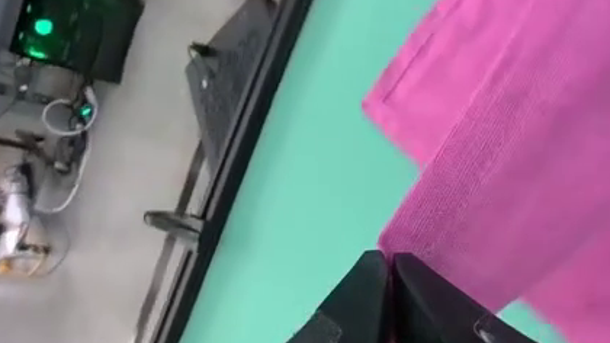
Operator: Identify the one closer to the camera: pixel [265, 307] or pixel [150, 2].
A. pixel [265, 307]
B. pixel [150, 2]
Robot: A
Operator: Identify the one closer to the camera: pixel [153, 259] or pixel [215, 340].
A. pixel [153, 259]
B. pixel [215, 340]
Robot: B
Operator: Identify the one closer to the camera: pixel [292, 57] or pixel [50, 76].
A. pixel [50, 76]
B. pixel [292, 57]
Robot: B
